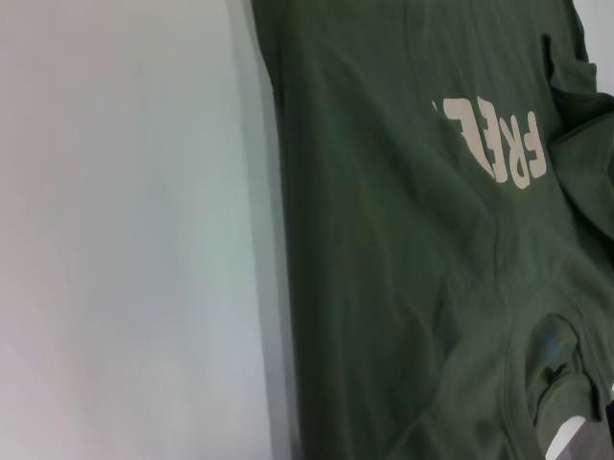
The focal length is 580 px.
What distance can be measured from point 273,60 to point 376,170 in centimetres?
6.2

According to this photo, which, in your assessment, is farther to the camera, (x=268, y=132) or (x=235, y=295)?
(x=268, y=132)

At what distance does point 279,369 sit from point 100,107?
98mm

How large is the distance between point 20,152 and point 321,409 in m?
0.123

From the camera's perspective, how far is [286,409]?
0.193m

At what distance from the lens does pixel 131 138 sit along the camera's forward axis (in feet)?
0.544

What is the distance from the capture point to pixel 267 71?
216mm

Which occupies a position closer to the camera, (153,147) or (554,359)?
(153,147)

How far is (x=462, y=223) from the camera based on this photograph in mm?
286

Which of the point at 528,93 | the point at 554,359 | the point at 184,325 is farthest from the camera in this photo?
the point at 528,93

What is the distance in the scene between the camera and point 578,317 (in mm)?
416

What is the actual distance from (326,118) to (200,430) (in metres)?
0.117

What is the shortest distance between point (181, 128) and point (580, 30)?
19.85 inches

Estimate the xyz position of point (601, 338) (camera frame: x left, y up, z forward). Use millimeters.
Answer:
(-231, -81, 454)

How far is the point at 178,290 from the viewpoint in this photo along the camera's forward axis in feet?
0.554

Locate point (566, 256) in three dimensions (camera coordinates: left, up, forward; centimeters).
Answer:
(-18.7, -1.6, 41.6)

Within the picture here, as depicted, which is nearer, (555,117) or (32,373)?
(32,373)

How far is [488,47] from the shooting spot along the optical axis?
0.388m

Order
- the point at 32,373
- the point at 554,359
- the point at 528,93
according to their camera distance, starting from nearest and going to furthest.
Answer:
the point at 32,373 → the point at 554,359 → the point at 528,93

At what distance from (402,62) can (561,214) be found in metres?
0.230

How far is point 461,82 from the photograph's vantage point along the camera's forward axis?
1.130 ft

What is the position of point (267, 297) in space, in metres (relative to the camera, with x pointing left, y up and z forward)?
(0.011, -0.021, 0.195)

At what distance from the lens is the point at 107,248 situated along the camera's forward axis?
6.08 inches
